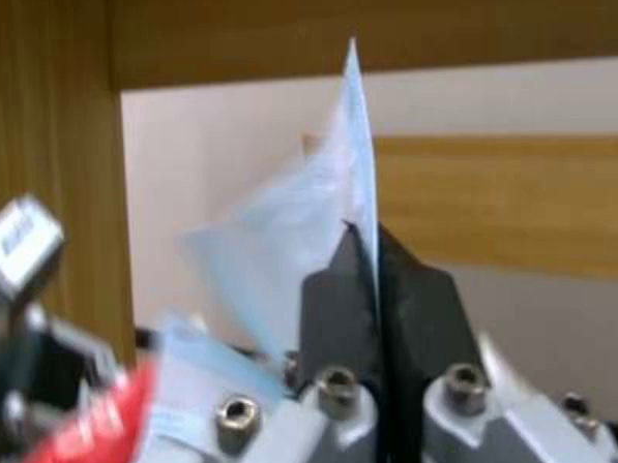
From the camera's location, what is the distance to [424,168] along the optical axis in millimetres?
465

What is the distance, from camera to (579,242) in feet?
1.370

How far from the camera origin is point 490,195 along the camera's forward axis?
1.454ft

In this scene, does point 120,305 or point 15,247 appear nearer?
point 15,247

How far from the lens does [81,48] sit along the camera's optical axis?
39.80 inches

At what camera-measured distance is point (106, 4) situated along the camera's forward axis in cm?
103.3

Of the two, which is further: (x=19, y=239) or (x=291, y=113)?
(x=291, y=113)

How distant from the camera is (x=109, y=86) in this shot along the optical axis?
3.528ft

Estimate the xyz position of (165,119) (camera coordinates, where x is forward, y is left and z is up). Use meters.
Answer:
(1.391, 0.392, 0.228)

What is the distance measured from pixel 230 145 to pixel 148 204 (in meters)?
0.316

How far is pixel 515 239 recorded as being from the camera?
0.441 metres

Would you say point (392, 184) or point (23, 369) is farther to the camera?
point (392, 184)

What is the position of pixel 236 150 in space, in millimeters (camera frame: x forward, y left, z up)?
(1301, 185, 154)

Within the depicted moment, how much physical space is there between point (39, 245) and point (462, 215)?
1.127 ft

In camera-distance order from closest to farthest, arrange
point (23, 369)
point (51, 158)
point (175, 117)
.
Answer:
point (23, 369)
point (51, 158)
point (175, 117)

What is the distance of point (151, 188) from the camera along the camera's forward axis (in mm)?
1443

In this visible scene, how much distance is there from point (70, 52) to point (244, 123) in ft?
1.380

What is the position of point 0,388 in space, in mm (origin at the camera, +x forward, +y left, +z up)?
(226, 139, -53)

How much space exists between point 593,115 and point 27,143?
3.414 feet

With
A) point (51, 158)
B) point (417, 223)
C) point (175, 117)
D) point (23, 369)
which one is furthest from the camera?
point (175, 117)

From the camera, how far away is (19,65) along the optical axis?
90.3 cm

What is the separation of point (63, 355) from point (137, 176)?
1.289m

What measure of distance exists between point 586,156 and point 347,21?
0.442 m
